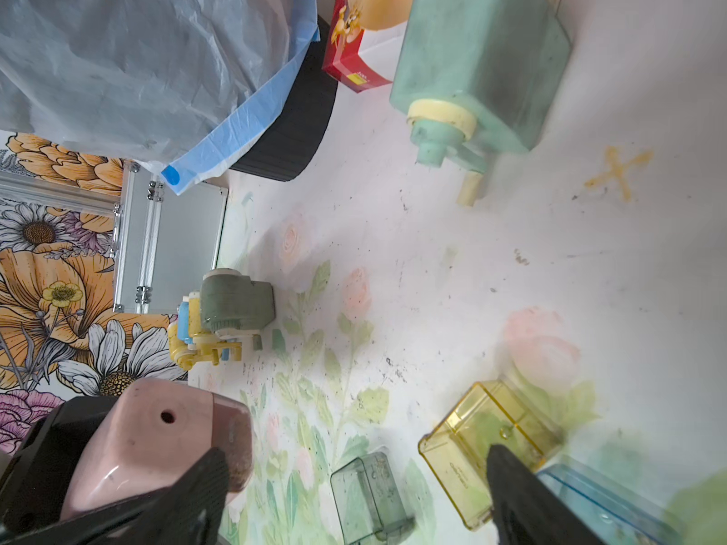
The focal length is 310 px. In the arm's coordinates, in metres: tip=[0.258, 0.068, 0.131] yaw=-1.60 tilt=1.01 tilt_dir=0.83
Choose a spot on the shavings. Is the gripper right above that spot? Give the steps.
Shavings: pixel (394, 366)
Going straight down, the gripper lands at: (523, 400)
Gap right in the image ≈ -0.098 m
Gap up in the image ≈ 0.007 m
Image right, in the arm's axes = (cos(yaw), sin(yaw)) = (cos(-1.60), sin(-1.60)) = (-0.029, -1.000)
Image up, in the arm's axes = (-sin(yaw), cos(yaw)) = (1.000, -0.029)
Move = gap right × image right + gap up × image up = -0.098 × (-0.029, -1.000) + 0.007 × (1.000, -0.029) = (0.010, 0.098) m
Goal = tip + move = (0.258, 0.068) + (0.010, 0.098) = (0.268, 0.166) m
Distance to move = √(0.010² + 0.098²) = 0.099 m
Lined up (within 0.02 m)? 0.099 ≥ 0.02, so no
